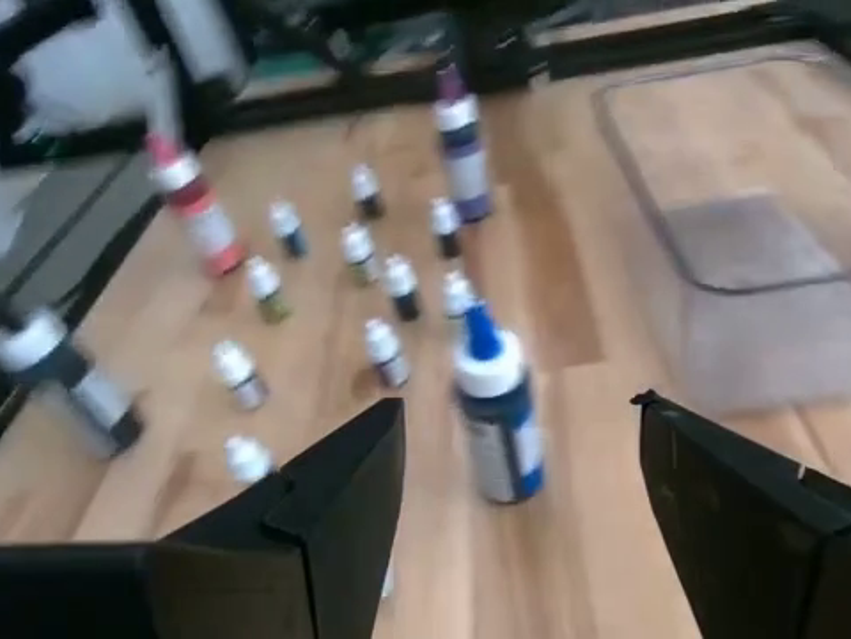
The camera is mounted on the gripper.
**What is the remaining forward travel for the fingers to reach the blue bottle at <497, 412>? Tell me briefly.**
Around 11.9 centimetres forward.

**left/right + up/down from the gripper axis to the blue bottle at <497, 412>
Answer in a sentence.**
Shift 0.1 centimetres left and 6.7 centimetres down.

